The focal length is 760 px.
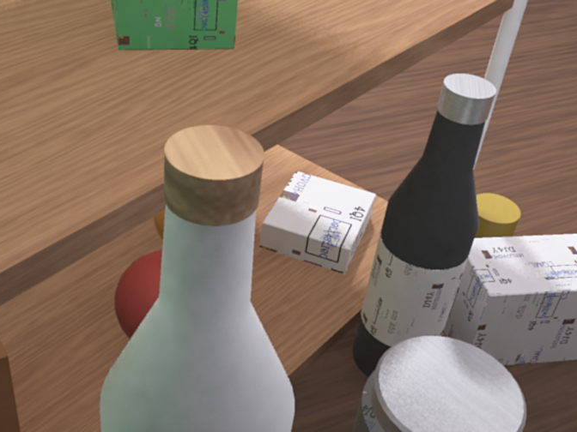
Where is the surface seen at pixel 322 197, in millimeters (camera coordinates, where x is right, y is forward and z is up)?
(30, 661, 16)

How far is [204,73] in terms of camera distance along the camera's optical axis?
390mm

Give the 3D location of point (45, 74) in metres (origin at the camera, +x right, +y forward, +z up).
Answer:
(-0.120, 0.371, 0.071)

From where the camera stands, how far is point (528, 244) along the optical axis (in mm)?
582

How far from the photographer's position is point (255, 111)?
1.198 feet

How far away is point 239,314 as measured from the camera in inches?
10.02

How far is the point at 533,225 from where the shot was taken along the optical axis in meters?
0.736

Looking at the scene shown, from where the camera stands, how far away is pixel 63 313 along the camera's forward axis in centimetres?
55.4

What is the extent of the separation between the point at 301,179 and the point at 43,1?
0.301 metres

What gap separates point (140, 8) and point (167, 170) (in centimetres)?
19.5

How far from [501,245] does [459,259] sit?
0.339 feet

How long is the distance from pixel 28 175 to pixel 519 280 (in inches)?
14.53

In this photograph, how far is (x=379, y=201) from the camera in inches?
28.09

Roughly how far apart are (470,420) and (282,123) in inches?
6.82

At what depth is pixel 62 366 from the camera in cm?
51.5

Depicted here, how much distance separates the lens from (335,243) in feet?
2.010

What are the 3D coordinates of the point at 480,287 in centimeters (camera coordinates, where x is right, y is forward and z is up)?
(13.7, 54.4, -5.1)
